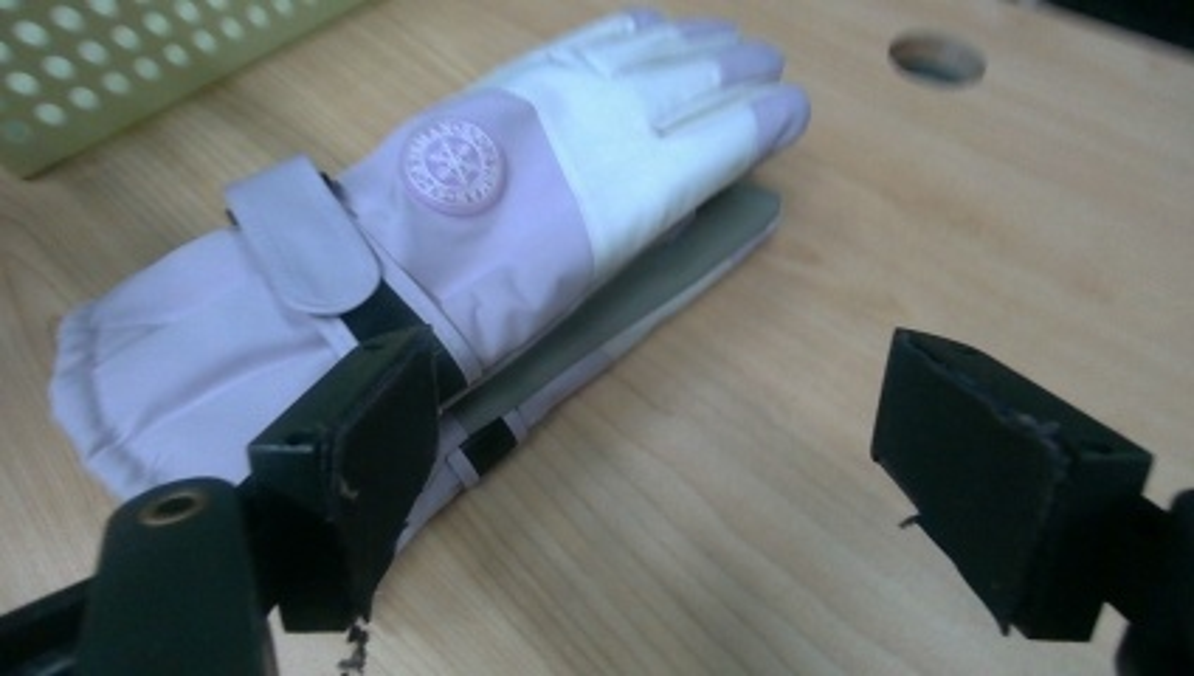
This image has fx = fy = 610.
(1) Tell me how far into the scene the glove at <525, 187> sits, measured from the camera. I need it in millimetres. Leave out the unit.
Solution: 175
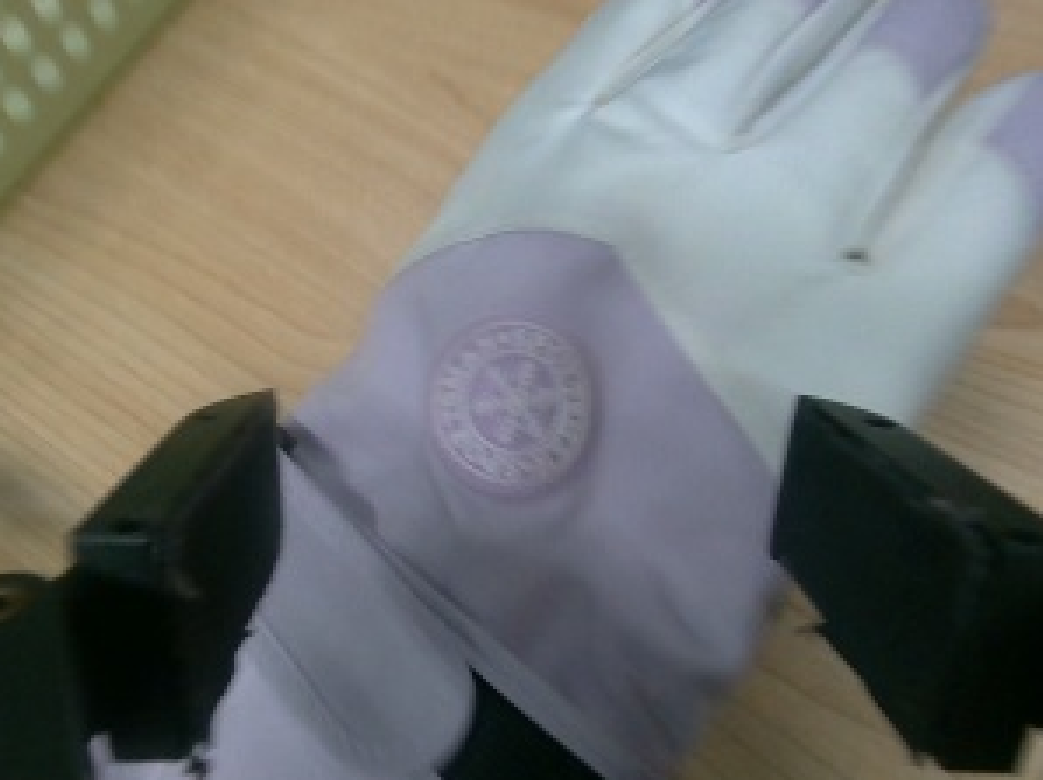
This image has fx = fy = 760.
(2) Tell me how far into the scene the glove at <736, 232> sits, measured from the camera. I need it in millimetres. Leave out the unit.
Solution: 115
